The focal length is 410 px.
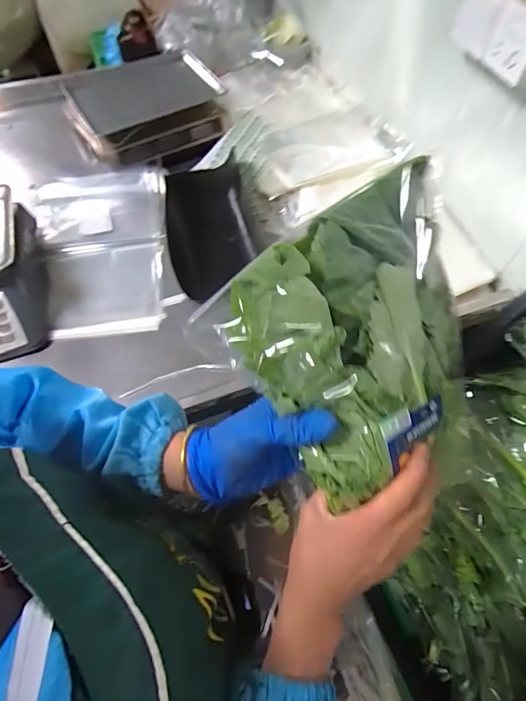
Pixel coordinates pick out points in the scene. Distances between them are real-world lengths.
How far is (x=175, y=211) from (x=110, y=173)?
16.9 centimetres

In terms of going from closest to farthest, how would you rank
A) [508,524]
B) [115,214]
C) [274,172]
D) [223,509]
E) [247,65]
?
[508,524] < [115,214] < [274,172] < [247,65] < [223,509]

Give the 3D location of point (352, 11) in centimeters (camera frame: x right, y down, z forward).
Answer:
(27.8, -105.4, 126.1)

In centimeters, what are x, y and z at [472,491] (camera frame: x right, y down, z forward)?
(25.9, 17.5, 50.2)

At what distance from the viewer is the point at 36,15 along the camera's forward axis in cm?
150.0

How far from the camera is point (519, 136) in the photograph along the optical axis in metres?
0.693

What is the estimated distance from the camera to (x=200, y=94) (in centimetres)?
96.3

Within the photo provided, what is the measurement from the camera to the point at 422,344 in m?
0.299

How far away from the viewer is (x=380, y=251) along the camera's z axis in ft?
0.950

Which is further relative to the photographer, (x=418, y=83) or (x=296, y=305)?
(x=418, y=83)

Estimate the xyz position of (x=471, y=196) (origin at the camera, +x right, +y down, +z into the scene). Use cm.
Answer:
(43.9, -32.4, 85.7)

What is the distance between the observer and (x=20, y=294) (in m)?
0.799

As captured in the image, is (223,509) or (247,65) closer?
(247,65)

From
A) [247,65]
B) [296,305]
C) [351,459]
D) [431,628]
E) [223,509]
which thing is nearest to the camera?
[296,305]

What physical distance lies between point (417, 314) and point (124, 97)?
98.6cm

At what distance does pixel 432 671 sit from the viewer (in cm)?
51.5

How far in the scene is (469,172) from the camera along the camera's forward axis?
846 mm

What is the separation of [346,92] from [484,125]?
1.566 feet

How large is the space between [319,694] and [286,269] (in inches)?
12.39

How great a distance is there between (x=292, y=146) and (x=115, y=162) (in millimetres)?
416

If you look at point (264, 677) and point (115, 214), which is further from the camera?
point (115, 214)

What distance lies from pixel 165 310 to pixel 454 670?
0.694 metres

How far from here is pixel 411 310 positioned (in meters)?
0.290
